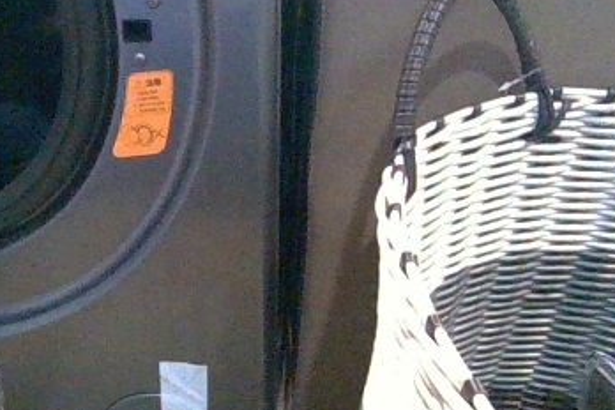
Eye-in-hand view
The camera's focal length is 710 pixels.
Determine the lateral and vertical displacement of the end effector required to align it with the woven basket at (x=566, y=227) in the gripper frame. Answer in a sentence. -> It's 21.8 cm to the right and 16.3 cm down in the gripper's frame.
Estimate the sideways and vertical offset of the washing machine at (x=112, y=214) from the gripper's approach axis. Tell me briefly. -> You'd move 7.9 cm to the left and 16.5 cm down.
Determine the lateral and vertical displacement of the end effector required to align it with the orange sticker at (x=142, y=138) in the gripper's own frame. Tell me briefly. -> Shift 5.5 cm to the left and 10.6 cm down.
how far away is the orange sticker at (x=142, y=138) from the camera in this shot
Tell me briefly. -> Somewhere near 43.7 cm.
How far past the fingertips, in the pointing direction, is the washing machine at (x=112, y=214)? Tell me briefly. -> 33.5 cm from the fingertips.
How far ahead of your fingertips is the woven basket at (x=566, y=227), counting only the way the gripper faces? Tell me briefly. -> Around 31.6 cm to go.
